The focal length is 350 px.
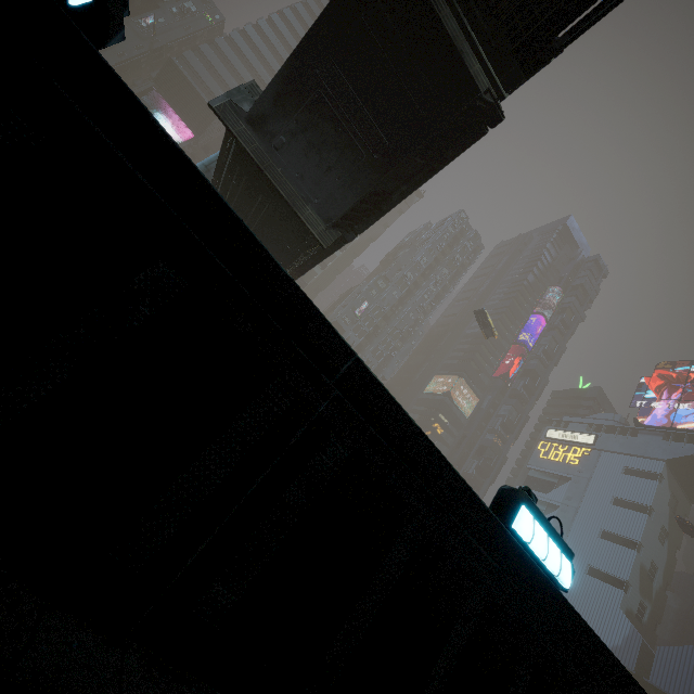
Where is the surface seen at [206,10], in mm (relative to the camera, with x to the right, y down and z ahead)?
(-22991, -55126, 56812)

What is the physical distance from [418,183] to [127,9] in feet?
32.6

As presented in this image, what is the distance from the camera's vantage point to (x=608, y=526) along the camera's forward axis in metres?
54.1

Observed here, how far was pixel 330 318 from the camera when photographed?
7331cm

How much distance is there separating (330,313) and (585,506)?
58838 mm

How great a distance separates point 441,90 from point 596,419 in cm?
8351

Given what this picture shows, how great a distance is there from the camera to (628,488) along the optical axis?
185ft

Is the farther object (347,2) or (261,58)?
(261,58)

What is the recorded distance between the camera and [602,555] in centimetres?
5184

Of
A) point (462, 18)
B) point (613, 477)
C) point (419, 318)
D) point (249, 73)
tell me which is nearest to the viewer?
point (462, 18)

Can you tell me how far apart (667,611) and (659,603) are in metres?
37.2

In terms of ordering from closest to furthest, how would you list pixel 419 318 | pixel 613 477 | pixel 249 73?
1. pixel 249 73
2. pixel 613 477
3. pixel 419 318

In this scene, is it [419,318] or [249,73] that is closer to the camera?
[249,73]

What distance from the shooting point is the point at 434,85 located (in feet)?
30.7

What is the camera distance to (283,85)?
10.3 metres

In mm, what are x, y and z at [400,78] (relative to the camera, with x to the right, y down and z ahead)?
(1463, -7317, 9461)

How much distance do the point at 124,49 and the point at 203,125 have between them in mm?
14706

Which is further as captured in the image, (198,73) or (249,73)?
(249,73)

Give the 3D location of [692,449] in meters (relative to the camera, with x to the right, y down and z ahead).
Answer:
(54.40, 16.14, 54.66)

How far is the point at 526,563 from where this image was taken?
3.32m

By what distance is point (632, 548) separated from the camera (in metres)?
50.4

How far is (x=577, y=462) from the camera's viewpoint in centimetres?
6488

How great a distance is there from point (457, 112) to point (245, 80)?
6007 centimetres
